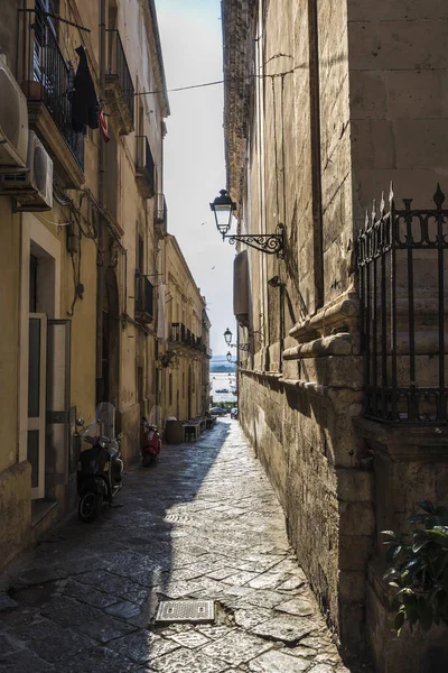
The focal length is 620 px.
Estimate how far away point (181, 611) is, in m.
3.938
